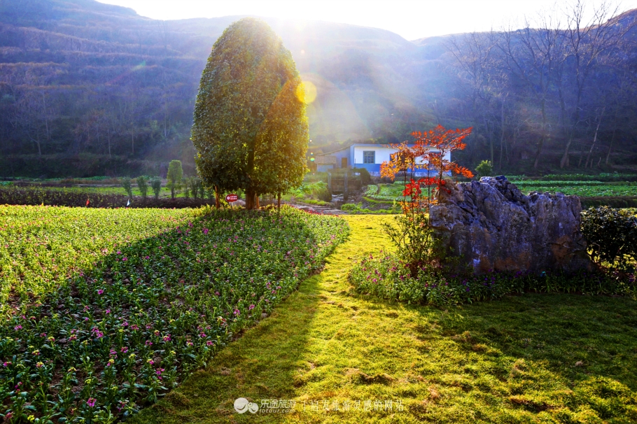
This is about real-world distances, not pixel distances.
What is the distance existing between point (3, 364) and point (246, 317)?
300cm

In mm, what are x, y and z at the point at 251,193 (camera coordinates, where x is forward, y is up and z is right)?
(14156, 757, -2726)

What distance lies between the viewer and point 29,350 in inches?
170

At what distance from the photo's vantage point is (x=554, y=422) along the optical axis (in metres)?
3.45

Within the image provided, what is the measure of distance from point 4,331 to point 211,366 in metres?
2.91

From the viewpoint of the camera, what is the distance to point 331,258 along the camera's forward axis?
382 inches

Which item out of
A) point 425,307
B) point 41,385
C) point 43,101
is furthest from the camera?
point 43,101

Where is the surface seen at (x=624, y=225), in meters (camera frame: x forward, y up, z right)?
(7.30, -0.29, 6.43)

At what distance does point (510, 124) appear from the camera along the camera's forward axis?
54875 millimetres

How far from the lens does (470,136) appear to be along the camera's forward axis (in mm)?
55062

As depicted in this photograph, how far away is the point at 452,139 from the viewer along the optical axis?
7.10 m

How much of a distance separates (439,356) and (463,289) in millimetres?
2301

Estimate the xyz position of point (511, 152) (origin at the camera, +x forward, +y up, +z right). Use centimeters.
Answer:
(5212, 899, 2896)

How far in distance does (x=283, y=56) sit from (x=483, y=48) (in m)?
64.2

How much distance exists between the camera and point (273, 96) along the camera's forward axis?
1304 centimetres

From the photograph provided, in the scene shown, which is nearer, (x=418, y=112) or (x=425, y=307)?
(x=425, y=307)

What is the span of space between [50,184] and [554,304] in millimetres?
34254

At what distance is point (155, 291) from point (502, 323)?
601 cm

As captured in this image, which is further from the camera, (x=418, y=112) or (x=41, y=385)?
(x=418, y=112)

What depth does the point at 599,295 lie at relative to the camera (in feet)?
22.2

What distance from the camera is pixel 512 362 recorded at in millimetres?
4449

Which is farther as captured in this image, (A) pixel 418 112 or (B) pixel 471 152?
(A) pixel 418 112

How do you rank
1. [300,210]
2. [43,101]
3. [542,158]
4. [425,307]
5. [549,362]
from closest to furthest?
[549,362]
[425,307]
[300,210]
[542,158]
[43,101]
